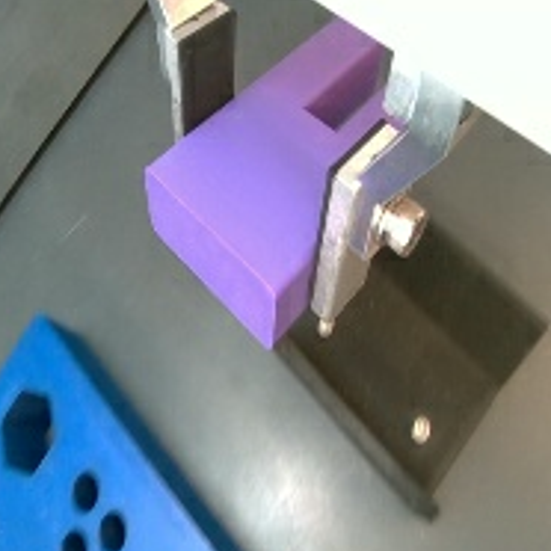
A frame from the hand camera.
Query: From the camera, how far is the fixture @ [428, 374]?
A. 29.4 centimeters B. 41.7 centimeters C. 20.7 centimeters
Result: A
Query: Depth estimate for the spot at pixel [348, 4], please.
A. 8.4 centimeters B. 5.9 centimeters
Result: A
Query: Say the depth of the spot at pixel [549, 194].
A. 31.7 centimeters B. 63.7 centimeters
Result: A
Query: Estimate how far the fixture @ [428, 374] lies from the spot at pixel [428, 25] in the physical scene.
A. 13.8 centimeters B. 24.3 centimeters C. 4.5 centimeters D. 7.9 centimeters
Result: B
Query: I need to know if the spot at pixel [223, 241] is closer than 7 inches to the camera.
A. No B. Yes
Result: B
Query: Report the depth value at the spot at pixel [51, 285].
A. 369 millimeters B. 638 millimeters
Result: A
